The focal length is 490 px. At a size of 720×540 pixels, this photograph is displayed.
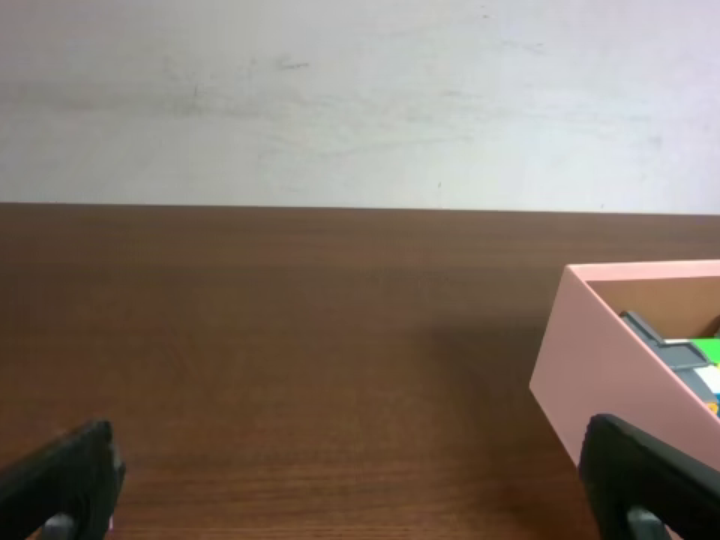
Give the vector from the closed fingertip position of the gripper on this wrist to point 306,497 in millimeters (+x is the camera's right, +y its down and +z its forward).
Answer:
(-28, 93, 175)

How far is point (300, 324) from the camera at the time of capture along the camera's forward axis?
1.341 ft

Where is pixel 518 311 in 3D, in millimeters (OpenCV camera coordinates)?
(142, 37, 438)

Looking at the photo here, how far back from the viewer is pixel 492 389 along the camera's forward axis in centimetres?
35.0

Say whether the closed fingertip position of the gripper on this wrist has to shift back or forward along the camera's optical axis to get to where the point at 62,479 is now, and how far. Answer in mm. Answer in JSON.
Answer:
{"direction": "back", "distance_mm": 19}

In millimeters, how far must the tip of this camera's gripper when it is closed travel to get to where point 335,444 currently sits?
221

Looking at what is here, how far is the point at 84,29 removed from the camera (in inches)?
19.88

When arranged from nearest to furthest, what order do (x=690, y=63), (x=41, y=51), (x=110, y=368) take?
(x=110, y=368), (x=41, y=51), (x=690, y=63)

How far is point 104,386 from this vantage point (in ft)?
1.107

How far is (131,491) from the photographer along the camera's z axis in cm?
26.9

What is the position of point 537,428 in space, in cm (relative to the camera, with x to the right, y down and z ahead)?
(11.7, 10.5, 32.1)

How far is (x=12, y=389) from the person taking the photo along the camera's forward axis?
33.1cm

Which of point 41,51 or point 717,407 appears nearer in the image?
point 717,407

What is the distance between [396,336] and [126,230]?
0.340m

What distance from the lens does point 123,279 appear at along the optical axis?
0.458m

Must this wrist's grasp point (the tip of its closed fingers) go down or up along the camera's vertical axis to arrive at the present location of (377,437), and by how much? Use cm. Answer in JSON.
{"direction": "down", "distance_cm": 7.2}

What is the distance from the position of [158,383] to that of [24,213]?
0.372 m

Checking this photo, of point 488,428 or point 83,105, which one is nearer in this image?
point 488,428

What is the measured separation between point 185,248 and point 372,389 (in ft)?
0.914

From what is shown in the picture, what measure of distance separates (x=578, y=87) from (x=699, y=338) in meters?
0.335

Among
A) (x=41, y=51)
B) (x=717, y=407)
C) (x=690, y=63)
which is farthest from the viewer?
(x=690, y=63)

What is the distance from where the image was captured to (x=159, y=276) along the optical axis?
46.3 centimetres

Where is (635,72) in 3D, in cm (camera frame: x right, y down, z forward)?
(31.5, -22.6, 55.6)

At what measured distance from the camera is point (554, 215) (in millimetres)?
633

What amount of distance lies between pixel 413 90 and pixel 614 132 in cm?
25.3

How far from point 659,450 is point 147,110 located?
591 mm

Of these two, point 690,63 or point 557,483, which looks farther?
point 690,63
